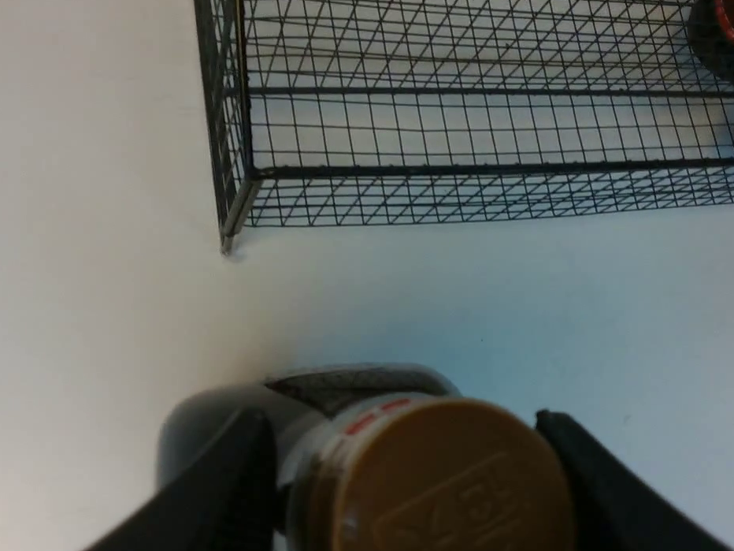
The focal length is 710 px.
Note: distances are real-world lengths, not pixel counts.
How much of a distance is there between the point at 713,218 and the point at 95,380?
38.0 centimetres

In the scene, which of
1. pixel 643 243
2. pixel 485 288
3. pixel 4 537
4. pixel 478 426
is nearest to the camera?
pixel 478 426

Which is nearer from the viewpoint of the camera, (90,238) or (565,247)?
(90,238)

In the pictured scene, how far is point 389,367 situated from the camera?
365mm

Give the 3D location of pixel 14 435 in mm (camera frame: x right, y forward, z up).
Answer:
(-150, 308, -68)

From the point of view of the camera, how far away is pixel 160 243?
0.344 metres

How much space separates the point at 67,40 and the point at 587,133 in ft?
0.967

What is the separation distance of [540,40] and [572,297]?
0.525 ft

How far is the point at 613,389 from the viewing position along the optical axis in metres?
0.405

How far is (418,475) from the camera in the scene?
3.29 inches

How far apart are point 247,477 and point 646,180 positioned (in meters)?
0.401

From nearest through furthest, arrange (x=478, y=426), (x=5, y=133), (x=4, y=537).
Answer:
(x=478, y=426), (x=4, y=537), (x=5, y=133)

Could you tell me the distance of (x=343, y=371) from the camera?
35.7 cm

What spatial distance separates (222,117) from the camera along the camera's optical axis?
32.6 centimetres

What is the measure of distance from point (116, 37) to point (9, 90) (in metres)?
0.057

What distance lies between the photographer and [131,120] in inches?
13.90

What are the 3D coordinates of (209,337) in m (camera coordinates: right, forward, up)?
(-0.075, 0.342, -0.030)

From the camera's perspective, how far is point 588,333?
0.408 m

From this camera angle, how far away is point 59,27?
352mm

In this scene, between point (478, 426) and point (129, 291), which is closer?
point (478, 426)

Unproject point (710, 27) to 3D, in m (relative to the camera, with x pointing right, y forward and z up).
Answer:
(0.192, 0.396, 0.138)

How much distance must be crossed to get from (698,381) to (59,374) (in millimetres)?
352
